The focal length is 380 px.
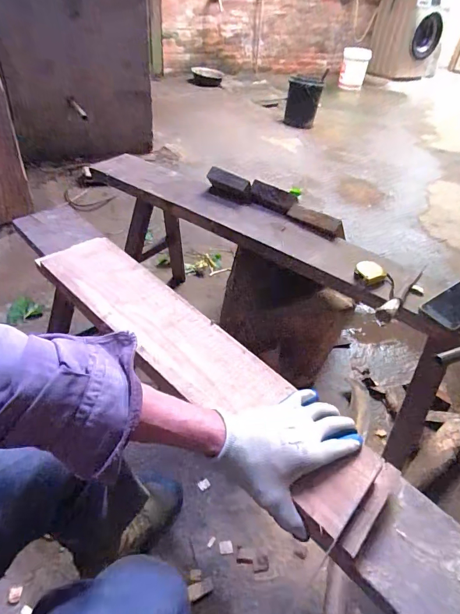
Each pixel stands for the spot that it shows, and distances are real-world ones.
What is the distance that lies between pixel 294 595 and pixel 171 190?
3.291 ft

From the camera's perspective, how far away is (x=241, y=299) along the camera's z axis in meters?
0.99

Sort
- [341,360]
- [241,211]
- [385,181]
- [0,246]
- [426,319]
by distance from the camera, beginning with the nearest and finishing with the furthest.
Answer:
[426,319], [241,211], [341,360], [0,246], [385,181]

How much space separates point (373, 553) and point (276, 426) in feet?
0.54

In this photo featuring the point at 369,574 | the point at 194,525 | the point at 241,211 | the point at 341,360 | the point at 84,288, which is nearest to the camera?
the point at 369,574

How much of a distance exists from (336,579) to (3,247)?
1607 millimetres

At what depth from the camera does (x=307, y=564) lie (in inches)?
31.39

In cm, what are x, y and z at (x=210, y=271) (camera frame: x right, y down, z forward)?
(-8.0, -14.5, 154.3)

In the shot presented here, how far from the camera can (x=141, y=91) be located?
1.99 metres

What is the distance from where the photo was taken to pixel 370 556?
15.85 inches

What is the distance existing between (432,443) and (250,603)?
0.61 metres

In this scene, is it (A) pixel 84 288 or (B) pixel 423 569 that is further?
(A) pixel 84 288

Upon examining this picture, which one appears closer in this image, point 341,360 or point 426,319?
point 426,319

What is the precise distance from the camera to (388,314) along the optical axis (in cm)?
67.7

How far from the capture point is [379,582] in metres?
0.39

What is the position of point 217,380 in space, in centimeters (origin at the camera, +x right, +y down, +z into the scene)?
(-1.7, 10.2, 52.3)

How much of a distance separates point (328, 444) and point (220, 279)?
1.11 m

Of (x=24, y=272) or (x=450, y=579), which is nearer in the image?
(x=450, y=579)

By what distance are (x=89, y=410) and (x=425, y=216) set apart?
7.752ft

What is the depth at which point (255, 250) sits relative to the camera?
900 millimetres

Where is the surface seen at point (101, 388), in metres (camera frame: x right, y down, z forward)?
(-0.115, 0.073, 0.338)

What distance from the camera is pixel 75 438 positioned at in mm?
332

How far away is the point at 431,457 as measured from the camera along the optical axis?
3.189 ft
